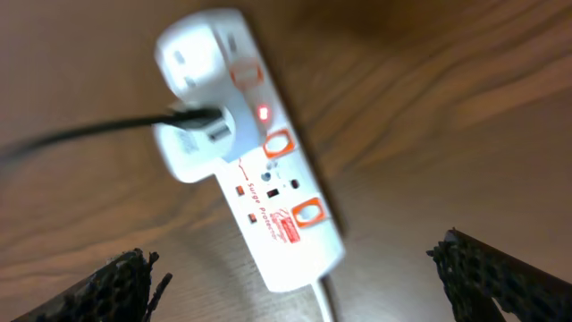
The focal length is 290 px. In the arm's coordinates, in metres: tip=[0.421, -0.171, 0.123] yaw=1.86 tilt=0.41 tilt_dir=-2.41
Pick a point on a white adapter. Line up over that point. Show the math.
White adapter: pixel (209, 58)
Where the gripper would land: (314, 196)
Offset right in the image ≈ -0.075 m
Offset up in the image ≈ 0.099 m
Image right, in the arm's axes = (cos(yaw), sin(yaw)) = (cos(1.86), sin(1.86)) = (-0.285, 0.958)
Image up, in the arm's axes = (-sin(yaw), cos(yaw)) = (-0.958, -0.285)
Move = offset right × image right + offset up × image up = -0.075 × (-0.285, 0.958) + 0.099 × (-0.958, -0.285) = (-0.073, -0.100) m
Target = tip + move = (0.421, -0.171) + (-0.073, -0.100) = (0.348, -0.271) m
Distance to move = √((-0.073)² + (-0.100)²) = 0.124 m
Lined up before the move (within 0.02 m)? 0.124 ≥ 0.02, so no
